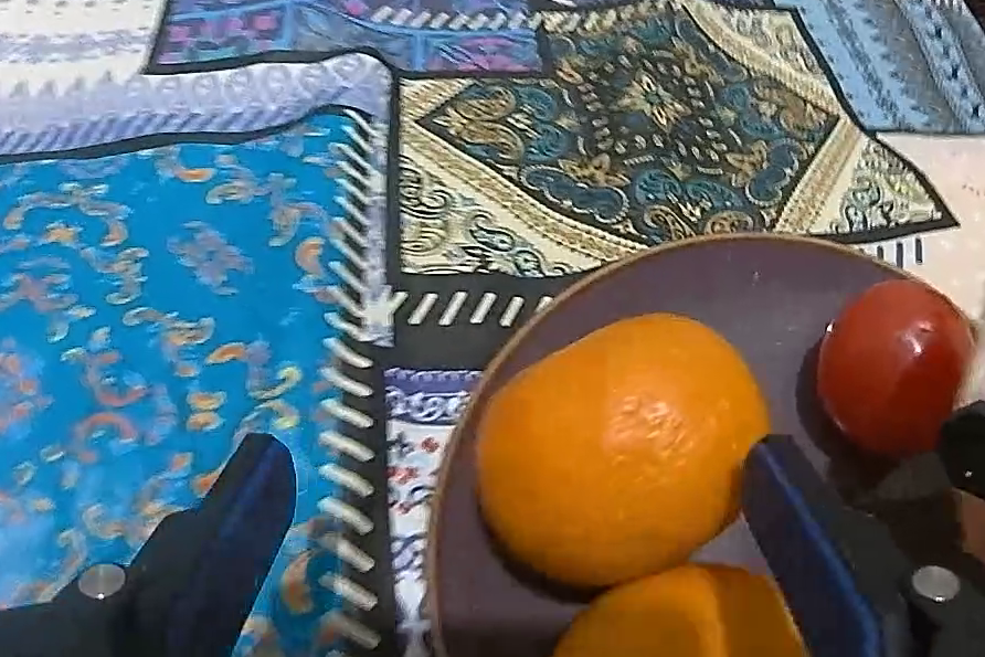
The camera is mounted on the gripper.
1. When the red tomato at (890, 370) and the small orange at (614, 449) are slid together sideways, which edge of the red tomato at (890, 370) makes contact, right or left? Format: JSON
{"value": "left"}
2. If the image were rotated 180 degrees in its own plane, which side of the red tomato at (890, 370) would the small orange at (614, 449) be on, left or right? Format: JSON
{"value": "right"}
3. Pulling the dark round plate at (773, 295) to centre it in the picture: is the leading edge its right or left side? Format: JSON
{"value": "left"}
